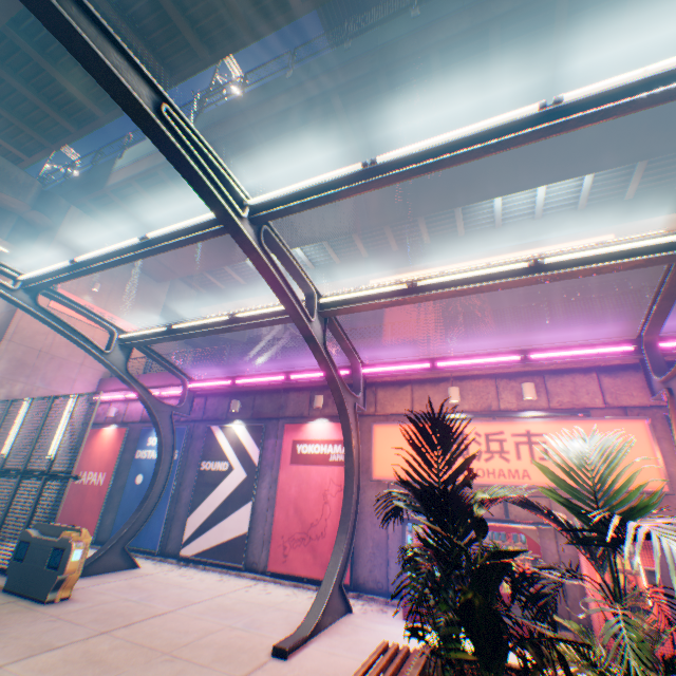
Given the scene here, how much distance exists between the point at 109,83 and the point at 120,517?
14.6 m

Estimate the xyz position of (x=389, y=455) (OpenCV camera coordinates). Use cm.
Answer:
(149, 343, 984)

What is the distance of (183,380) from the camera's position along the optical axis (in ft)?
43.1

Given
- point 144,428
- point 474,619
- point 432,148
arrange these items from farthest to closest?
point 144,428 → point 432,148 → point 474,619

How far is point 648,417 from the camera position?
786 centimetres

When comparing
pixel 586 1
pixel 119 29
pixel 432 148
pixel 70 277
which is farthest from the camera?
pixel 119 29

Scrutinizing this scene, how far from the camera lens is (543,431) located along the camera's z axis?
28.1 feet

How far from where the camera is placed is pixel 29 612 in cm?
661

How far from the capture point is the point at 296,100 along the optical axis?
1260 centimetres

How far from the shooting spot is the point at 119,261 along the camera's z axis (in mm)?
7367

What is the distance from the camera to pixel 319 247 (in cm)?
1983

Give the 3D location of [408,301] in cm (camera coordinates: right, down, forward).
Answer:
(154, -80, 743)

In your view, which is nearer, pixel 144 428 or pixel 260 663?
pixel 260 663

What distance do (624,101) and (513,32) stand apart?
9.60 meters

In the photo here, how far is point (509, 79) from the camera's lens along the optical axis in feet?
37.4

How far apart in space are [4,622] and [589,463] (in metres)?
9.89

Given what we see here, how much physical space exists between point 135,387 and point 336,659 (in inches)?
370

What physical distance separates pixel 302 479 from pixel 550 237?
15254 millimetres

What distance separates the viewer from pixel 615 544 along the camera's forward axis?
3332mm

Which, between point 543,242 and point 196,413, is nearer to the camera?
point 196,413

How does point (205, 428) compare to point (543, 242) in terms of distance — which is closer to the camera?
point (205, 428)

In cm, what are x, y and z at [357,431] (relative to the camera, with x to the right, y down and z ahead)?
(55, 265, 958)

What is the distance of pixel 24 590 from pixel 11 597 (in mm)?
221
